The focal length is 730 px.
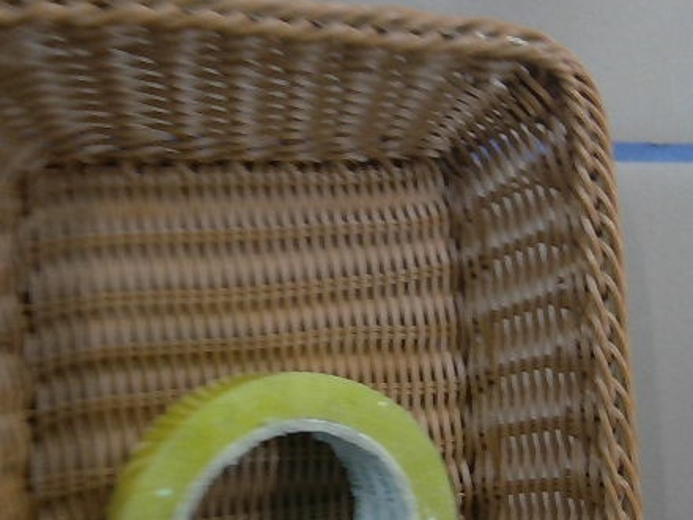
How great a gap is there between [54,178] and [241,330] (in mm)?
87

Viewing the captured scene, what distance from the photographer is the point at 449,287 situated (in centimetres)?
30.8

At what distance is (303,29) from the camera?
24.1 cm

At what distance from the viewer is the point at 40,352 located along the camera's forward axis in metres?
0.250

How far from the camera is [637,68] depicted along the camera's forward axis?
1.222 ft

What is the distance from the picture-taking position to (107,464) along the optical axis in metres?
0.252

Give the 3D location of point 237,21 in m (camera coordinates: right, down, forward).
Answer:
(-0.035, -0.075, 0.233)

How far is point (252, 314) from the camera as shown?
0.278 meters

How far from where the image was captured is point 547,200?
11.17 inches

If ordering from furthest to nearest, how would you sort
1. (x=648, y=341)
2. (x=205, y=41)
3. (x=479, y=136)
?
1. (x=648, y=341)
2. (x=479, y=136)
3. (x=205, y=41)

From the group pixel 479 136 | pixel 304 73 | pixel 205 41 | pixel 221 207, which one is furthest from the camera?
pixel 479 136

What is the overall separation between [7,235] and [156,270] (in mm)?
52

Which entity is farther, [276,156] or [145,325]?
[276,156]

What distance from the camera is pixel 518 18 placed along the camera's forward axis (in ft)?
1.157

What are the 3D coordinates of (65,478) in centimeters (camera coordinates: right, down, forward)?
(-9.6, 7.5, 24.7)

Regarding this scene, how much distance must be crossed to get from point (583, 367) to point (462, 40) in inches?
4.89

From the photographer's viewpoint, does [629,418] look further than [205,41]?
Yes

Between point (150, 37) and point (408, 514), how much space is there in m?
0.181

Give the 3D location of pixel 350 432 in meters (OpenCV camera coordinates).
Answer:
(0.001, 0.059, 0.248)

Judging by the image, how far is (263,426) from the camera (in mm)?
235

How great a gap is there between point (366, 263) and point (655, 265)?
6.12 inches

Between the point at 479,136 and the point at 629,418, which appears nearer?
the point at 629,418

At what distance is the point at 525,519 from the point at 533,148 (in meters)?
0.143
